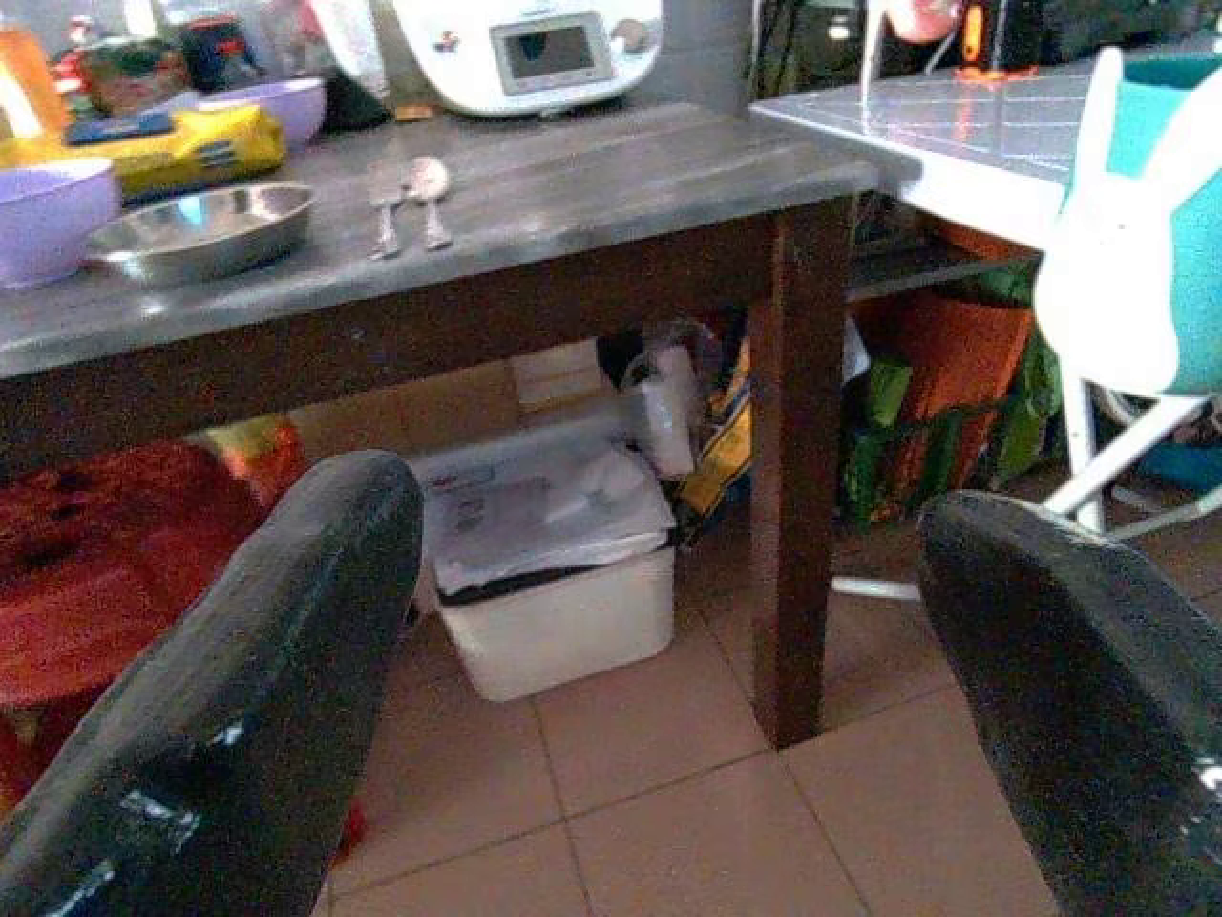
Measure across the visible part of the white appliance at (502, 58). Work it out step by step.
Physical span ≈ 25.6 cm
Endpoints: (417, 58), (655, 58)
Apparent span = 655 − 417 = 238 px
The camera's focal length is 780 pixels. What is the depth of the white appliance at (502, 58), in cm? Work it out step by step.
Depth = focal length × physical span ÷ apparent span = 780 × 25.6 ÷ 238 = 83.9 cm
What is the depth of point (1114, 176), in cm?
25.9
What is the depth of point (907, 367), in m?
1.110
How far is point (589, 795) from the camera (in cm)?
96.6
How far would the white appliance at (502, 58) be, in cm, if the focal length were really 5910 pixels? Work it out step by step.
Depth = focal length × physical span ÷ apparent span = 5910 × 25.6 ÷ 238 = 635.7 cm
